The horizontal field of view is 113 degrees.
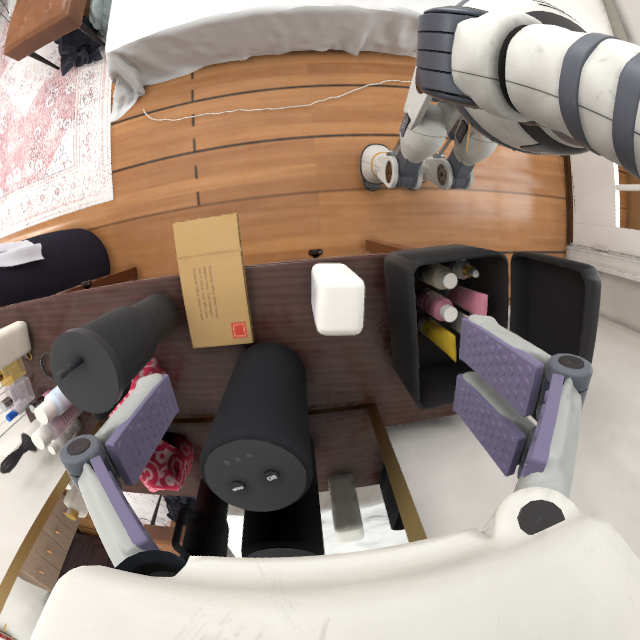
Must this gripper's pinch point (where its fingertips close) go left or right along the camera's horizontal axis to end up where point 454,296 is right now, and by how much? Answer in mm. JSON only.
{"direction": "right", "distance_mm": 229}

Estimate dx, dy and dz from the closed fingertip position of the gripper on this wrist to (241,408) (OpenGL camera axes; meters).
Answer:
(-0.089, -0.077, -0.231)

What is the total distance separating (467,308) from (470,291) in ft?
0.092

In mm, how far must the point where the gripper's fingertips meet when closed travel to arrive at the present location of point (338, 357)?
464

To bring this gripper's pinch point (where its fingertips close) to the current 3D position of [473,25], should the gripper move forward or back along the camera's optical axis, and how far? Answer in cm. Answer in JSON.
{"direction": "forward", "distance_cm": 2.9}

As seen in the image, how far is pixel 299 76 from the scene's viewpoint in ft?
3.470

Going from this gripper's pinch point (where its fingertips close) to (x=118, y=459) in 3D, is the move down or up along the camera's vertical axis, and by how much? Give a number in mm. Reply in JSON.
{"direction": "down", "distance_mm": 17}

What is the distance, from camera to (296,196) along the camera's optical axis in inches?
47.58

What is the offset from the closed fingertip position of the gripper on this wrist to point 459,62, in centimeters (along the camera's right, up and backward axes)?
(11.1, 22.7, -5.5)

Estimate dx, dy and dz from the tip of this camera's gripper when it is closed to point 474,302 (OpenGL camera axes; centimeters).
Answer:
(24.1, 5.2, -33.8)

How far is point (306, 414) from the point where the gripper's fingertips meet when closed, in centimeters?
31.5

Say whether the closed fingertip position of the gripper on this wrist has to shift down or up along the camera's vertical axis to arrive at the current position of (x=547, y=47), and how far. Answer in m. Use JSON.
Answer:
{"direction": "up", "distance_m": 0.196}

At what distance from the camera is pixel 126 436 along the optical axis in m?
0.086

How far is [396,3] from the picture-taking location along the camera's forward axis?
71.5 cm

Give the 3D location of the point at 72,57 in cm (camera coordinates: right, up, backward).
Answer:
(-115.9, 123.0, -84.5)

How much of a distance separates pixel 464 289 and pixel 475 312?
0.163 ft

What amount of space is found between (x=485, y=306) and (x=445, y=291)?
0.380 ft

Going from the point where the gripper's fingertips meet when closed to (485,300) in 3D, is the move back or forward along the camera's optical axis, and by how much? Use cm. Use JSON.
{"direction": "forward", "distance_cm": 31.3}

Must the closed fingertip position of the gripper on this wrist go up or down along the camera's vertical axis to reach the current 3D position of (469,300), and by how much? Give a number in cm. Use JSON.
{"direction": "up", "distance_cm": 5.6}

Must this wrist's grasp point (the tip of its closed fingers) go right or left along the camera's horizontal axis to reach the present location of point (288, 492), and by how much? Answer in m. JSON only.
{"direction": "left", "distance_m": 0.035}
